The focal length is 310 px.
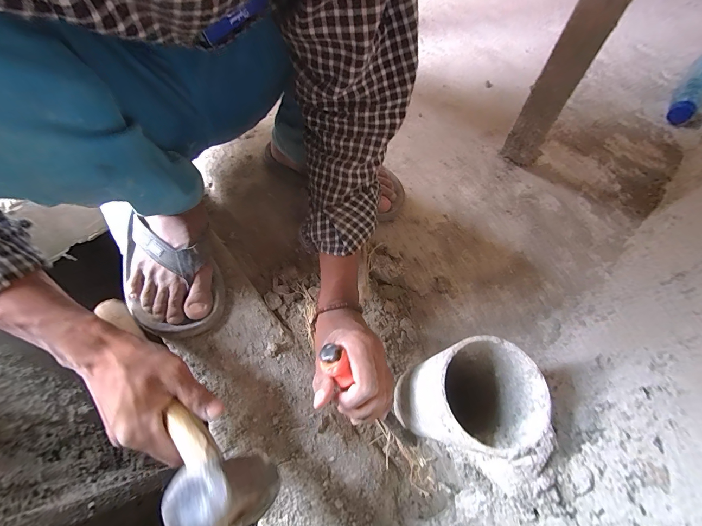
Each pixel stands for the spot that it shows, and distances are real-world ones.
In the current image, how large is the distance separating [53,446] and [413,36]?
2.588 feet

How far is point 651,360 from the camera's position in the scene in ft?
0.84

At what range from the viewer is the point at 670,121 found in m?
0.66

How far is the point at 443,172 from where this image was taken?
1.929 feet

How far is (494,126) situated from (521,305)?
38.2 centimetres

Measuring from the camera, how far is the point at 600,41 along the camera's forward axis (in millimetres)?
397

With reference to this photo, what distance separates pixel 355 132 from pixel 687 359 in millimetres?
338

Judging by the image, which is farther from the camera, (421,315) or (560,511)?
(421,315)

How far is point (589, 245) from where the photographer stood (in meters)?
0.52

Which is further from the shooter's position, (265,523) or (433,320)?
(433,320)

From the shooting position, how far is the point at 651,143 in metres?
0.64

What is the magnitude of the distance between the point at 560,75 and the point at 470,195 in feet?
0.68

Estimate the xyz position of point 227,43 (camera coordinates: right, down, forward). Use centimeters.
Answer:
(-9.3, -16.7, 23.3)

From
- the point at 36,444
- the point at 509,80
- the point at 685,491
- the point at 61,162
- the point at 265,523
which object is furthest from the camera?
the point at 509,80

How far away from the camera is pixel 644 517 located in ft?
0.57

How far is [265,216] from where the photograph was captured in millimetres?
538

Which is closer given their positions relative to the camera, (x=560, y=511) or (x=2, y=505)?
(x=560, y=511)

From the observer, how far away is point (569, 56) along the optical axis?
1.378 feet

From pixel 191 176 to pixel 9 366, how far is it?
1.633ft

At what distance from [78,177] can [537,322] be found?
55.4cm

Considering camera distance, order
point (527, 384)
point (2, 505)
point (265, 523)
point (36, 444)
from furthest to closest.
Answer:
point (36, 444)
point (2, 505)
point (265, 523)
point (527, 384)

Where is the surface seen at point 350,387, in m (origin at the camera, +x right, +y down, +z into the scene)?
(0.000, 0.123, 0.303)

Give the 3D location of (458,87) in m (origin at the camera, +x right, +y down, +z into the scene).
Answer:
(0.244, -0.401, 0.702)
